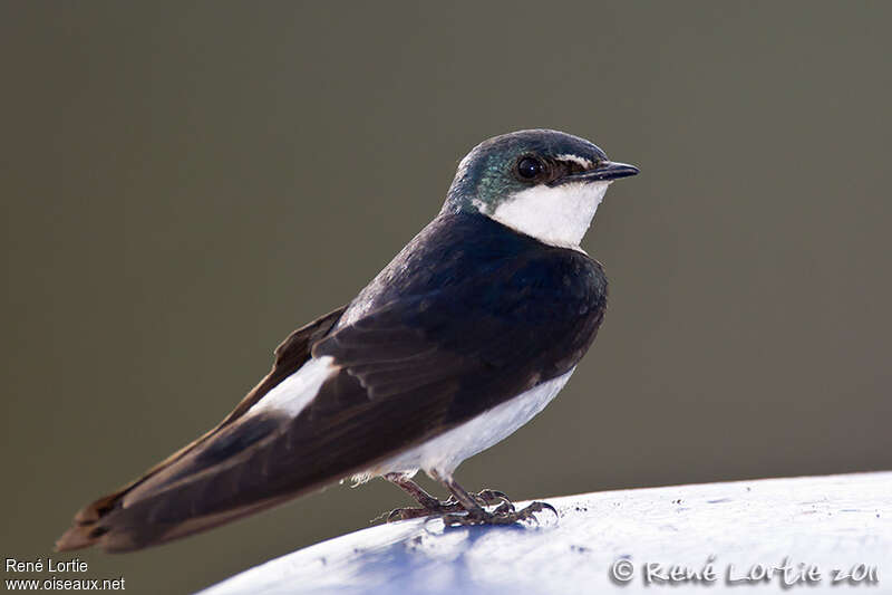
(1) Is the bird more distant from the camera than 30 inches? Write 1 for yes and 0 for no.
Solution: 0
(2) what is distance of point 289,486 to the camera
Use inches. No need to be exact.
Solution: ~11 inches
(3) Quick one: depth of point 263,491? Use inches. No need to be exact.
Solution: ~11 inches
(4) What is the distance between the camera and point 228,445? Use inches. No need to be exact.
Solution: ~12 inches
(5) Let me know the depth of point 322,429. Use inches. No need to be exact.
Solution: ~12 inches
